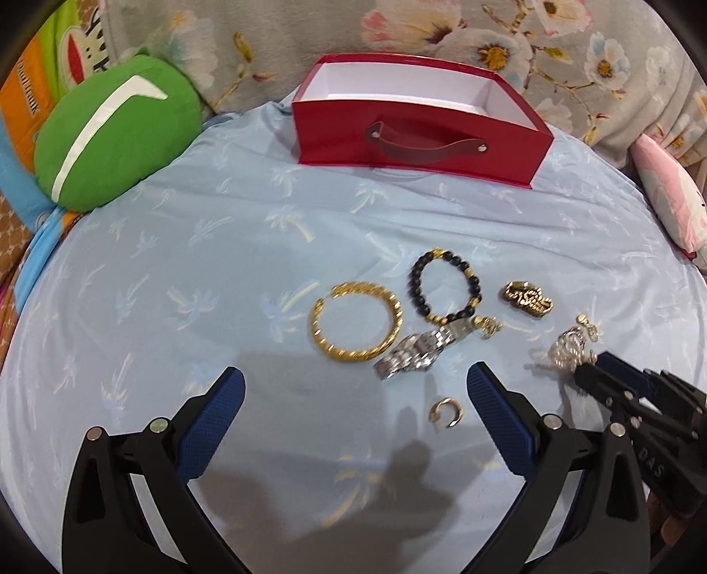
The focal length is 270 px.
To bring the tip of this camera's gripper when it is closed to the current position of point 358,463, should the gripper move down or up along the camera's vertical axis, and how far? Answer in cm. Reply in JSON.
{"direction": "down", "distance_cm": 5.9}

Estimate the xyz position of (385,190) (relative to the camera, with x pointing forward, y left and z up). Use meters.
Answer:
(0.267, -0.033, 0.098)

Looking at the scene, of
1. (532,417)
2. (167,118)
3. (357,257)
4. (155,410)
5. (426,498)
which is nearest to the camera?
(532,417)

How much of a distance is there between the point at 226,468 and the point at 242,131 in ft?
1.430

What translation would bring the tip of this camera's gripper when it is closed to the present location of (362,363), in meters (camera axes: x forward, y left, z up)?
(0.029, -0.006, -0.012)

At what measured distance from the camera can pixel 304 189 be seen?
27.4 cm

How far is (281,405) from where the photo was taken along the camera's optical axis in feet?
0.465

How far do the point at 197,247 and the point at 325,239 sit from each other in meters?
0.122

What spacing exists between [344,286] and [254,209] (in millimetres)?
128

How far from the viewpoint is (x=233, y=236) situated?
0.230 metres

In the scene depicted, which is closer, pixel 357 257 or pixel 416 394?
pixel 416 394

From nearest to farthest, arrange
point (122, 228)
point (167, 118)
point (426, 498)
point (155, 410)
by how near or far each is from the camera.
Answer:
point (426, 498), point (155, 410), point (122, 228), point (167, 118)

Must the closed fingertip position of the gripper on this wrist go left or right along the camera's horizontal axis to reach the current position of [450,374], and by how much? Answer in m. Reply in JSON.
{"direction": "right", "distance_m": 0.060}

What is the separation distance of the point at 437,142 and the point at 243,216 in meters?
0.231

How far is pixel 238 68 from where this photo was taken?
353mm

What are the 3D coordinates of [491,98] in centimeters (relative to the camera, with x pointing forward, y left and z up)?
(37.9, -26.3, 36.0)

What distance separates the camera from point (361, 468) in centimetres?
12.0

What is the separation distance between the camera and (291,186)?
0.278m

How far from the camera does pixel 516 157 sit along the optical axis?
10.73 inches

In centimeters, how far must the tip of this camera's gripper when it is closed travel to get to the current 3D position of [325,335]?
4.5

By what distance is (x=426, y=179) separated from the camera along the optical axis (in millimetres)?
296

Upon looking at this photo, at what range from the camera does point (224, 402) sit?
8.9cm

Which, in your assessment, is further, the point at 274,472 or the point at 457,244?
the point at 457,244

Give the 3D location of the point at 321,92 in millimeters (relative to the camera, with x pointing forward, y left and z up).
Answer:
(375, 55, 329)

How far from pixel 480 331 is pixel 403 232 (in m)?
0.105

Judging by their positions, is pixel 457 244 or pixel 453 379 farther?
pixel 457 244

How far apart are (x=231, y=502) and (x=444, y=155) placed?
0.362 metres
